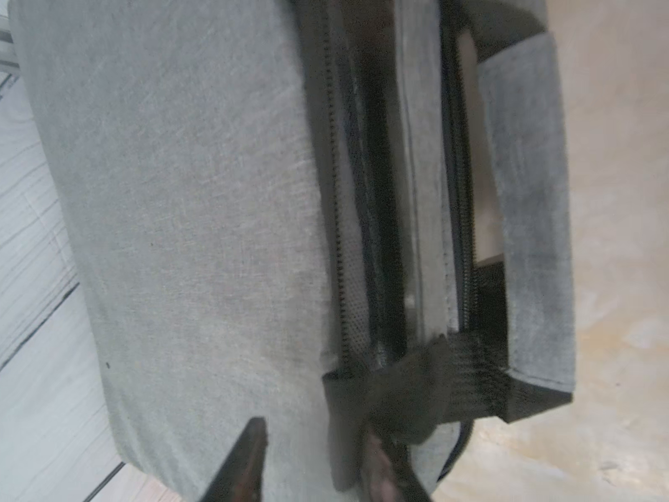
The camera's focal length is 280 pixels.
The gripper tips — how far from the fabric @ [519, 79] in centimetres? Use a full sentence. The distance from the fingertips to the fabric @ [519, 79] is 12.1 centimeters.
